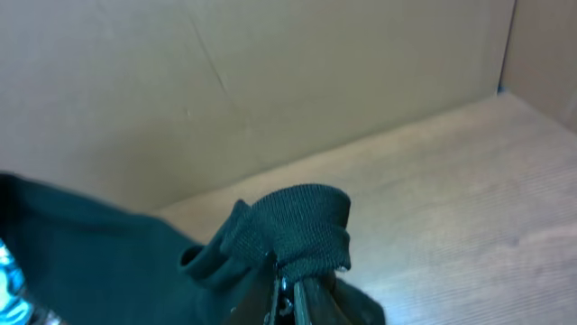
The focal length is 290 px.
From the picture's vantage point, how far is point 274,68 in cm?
63.5

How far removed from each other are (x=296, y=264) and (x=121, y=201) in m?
0.861

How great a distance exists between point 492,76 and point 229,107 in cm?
67.4

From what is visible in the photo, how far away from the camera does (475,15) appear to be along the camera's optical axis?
0.635m

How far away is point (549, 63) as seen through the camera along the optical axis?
60.7 cm

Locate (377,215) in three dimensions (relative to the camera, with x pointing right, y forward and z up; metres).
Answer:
(0.191, 0.609, -0.112)

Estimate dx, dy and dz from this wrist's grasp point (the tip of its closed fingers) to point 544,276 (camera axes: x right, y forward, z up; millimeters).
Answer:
(397, 349, -142)

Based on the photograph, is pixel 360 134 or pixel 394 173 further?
pixel 360 134

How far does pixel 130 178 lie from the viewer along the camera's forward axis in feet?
2.490

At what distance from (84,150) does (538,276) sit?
0.917 m

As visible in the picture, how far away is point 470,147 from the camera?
65.7 cm

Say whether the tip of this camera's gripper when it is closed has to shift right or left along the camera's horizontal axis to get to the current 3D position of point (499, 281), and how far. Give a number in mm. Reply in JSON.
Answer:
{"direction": "right", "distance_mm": 338}

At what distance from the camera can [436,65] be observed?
2.297ft

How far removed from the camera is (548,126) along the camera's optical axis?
63.1 centimetres

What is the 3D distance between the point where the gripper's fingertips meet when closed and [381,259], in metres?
0.501

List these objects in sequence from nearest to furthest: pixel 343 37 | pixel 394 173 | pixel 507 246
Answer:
1. pixel 507 246
2. pixel 343 37
3. pixel 394 173

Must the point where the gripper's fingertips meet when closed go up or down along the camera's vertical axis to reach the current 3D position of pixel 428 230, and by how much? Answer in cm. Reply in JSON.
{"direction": "down", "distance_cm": 9.6}

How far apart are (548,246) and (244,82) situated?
0.629 metres

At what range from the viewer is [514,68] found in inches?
27.54

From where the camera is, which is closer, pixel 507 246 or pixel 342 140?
pixel 507 246

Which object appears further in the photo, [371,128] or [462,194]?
[371,128]

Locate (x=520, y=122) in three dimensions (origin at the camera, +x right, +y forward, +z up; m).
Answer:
(0.538, 0.662, 0.089)

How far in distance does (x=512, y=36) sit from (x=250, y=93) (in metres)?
0.618

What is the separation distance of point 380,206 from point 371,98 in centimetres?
27.6

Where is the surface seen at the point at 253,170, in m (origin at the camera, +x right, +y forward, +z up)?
(-0.089, 0.819, -0.025)

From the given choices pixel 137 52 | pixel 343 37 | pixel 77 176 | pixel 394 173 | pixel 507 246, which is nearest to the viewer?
pixel 507 246

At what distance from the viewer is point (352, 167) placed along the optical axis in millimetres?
726
